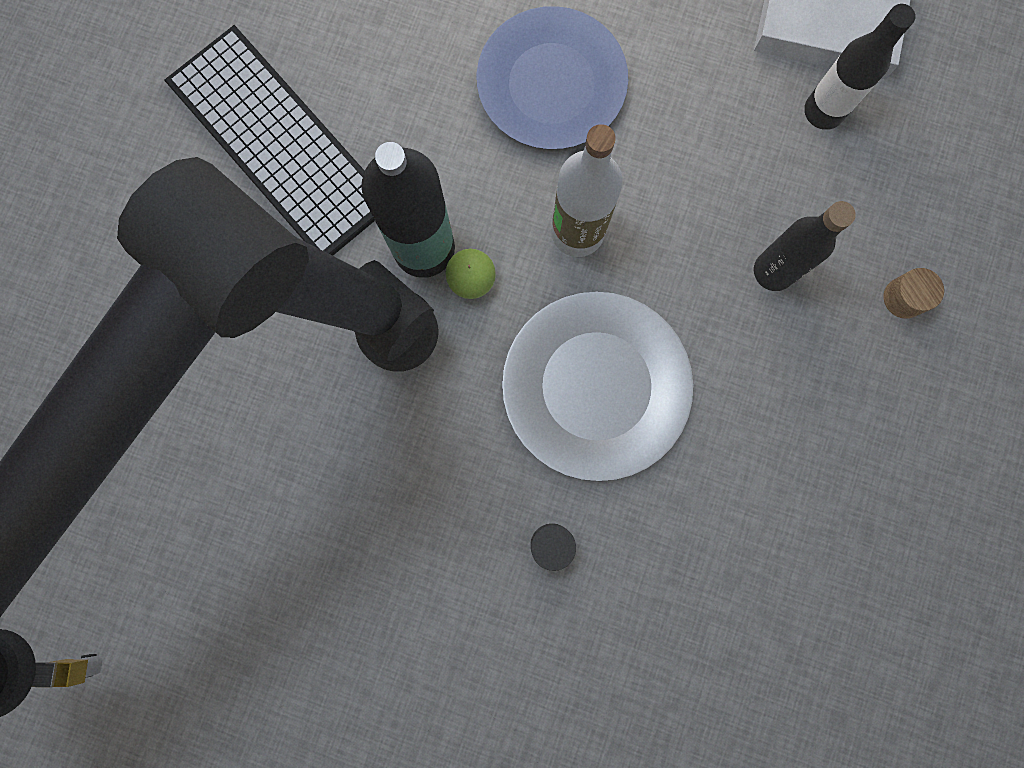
### Is the cylinder near [913, 293] out past 60 cm from the camera? Return a boolean.
True

### Which is closer to where the photo was taken from, the bottle near [409, 209] or point [192, 385]?
The bottle near [409, 209].

### Along the viewing direction, how far away is the keyboard near [275, 140]?
113 cm.

### How far does the camera sit from point [303, 213]?
111 cm.

